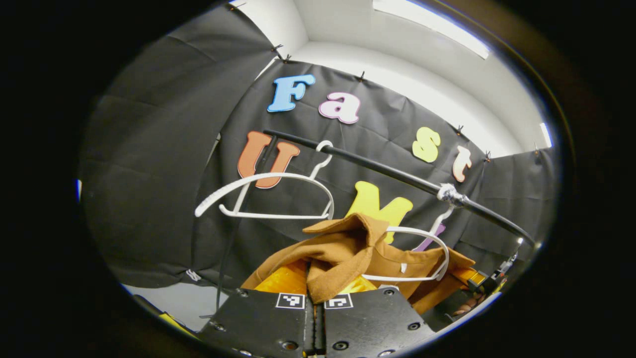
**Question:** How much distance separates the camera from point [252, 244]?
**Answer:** around 73.1cm

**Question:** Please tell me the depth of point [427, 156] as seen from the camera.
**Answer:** around 70.6cm

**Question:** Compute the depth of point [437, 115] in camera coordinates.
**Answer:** around 72.9cm

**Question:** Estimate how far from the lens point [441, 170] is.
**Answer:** around 70.1cm

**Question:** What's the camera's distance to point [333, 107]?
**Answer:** around 76.4cm

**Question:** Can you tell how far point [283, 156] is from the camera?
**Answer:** around 74.1cm

